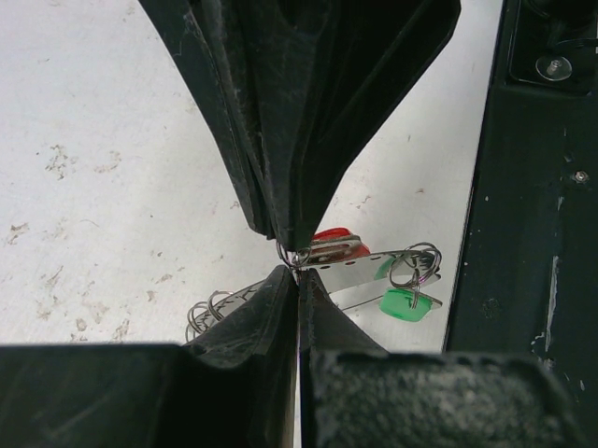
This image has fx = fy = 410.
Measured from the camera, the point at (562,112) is 336 mm away.
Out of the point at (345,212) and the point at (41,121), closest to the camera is the point at (345,212).
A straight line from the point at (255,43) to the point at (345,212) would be 251 mm long.
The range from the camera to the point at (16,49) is 425 mm.
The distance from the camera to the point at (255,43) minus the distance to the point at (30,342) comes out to -229 mm.
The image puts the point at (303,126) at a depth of 83 mm.
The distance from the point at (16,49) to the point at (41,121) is 107 mm.
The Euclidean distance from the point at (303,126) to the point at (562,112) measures 346 mm.
